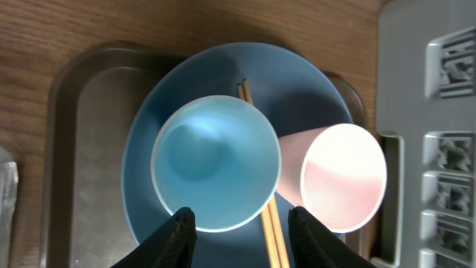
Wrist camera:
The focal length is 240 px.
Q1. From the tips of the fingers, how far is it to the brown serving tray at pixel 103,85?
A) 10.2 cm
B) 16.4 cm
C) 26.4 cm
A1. B

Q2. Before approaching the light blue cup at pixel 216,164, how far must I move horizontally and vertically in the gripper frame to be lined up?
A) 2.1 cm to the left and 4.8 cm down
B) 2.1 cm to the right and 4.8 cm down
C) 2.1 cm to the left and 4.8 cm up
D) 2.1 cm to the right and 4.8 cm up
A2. A

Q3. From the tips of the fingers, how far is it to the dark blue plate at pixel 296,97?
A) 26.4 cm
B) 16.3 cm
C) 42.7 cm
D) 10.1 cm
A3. B

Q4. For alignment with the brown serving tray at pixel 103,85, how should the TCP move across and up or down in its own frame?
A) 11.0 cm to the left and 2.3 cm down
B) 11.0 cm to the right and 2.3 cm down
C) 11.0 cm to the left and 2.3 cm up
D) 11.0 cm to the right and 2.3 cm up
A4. C

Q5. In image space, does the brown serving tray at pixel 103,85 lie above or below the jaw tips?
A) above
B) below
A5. A

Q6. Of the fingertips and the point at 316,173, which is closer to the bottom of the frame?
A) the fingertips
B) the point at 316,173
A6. A

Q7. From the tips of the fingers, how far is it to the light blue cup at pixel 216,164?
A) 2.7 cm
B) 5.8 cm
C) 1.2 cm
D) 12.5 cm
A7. D

